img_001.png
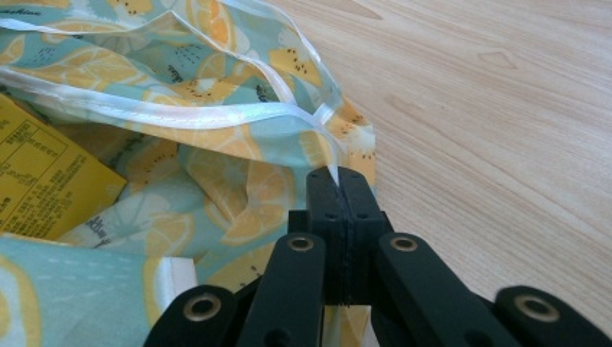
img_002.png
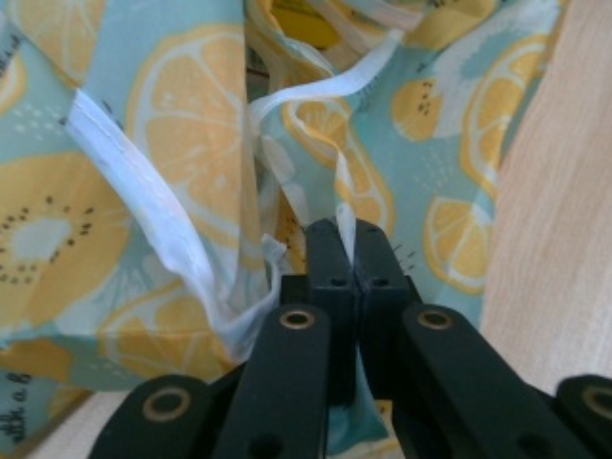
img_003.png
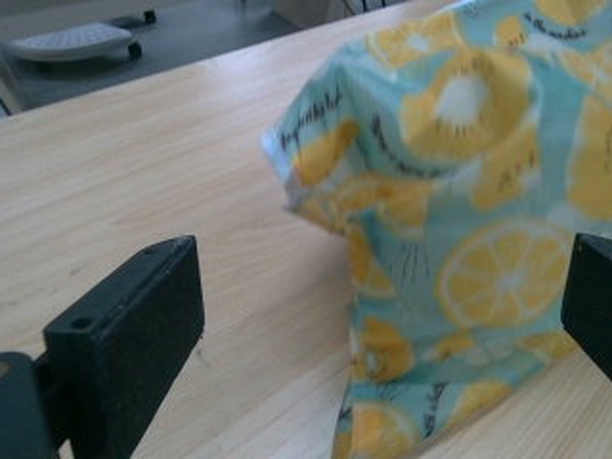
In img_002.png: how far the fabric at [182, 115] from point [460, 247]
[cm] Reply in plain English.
My estimate is 6.6cm.
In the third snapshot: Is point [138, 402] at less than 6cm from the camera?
no
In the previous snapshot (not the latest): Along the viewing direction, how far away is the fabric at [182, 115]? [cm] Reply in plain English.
Roughly 7.8cm from the viewpoint.
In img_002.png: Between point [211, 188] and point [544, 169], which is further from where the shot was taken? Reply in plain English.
Point [544, 169] is further.
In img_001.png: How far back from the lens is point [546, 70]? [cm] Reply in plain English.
Somewhere near 17.2cm.
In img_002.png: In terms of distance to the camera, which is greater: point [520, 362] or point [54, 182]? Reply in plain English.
Looks like point [520, 362].
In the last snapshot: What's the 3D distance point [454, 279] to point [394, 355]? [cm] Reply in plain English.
approx 4.2cm
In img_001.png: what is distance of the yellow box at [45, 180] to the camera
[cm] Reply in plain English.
The depth is 12.2cm.
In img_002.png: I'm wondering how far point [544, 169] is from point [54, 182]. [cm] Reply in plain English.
Somewhere around 16.8cm.
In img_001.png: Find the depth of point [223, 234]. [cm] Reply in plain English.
The depth is 13.4cm.
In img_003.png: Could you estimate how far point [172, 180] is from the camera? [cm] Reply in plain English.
Roughly 31.3cm.
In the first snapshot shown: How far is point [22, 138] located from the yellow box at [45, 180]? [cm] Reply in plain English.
Close to 1.9cm.
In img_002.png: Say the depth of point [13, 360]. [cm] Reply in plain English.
About 9.8cm from the camera.
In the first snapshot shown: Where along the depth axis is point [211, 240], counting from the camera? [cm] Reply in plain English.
Maybe 13.3cm.
